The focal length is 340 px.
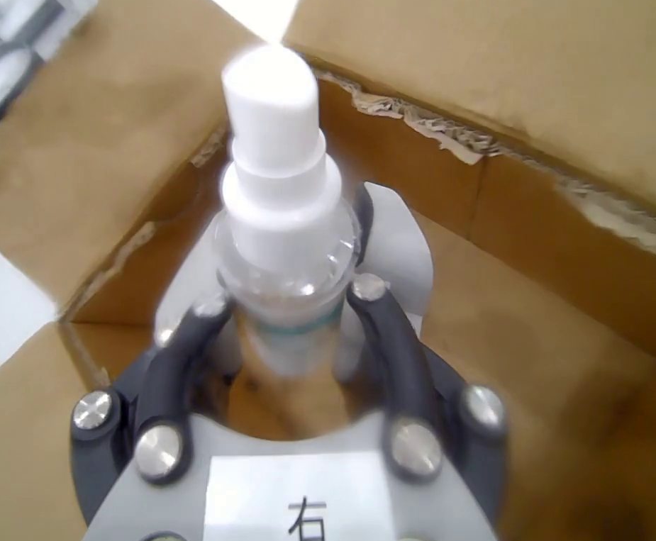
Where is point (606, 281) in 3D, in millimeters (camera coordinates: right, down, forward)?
(151, 6, 193)

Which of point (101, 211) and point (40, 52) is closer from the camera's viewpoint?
point (101, 211)

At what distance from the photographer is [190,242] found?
254mm

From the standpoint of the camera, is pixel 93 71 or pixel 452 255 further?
pixel 452 255

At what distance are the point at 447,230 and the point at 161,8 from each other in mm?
276

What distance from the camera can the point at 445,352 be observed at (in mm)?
286

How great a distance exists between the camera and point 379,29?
0.546ft

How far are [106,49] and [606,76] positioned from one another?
0.276 m

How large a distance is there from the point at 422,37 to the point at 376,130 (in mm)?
60

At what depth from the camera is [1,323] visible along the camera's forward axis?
5.055 ft

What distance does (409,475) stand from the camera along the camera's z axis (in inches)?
2.34

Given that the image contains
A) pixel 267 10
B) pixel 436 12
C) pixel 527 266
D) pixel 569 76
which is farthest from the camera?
pixel 267 10

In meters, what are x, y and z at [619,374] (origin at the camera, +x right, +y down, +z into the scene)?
(0.199, 0.071, 0.249)

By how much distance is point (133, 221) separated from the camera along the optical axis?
0.210 m

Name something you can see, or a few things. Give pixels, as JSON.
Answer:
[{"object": "spray bottle", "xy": [277, 158]}]

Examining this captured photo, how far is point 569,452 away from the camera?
25.1cm

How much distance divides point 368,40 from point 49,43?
320.0cm

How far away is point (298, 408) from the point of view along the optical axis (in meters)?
0.314
